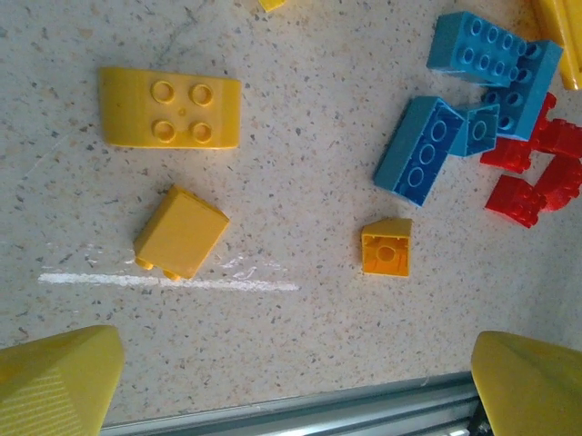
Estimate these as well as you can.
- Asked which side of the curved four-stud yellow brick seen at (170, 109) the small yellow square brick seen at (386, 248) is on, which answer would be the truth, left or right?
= right
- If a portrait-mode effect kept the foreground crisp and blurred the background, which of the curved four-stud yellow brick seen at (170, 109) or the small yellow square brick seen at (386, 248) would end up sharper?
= the curved four-stud yellow brick
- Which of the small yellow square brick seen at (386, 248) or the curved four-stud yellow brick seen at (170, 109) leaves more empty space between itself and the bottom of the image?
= the curved four-stud yellow brick
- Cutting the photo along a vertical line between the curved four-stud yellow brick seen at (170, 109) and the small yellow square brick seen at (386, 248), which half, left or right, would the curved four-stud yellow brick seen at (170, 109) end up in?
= left
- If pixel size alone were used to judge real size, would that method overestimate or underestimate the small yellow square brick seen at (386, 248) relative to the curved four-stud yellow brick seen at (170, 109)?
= underestimate
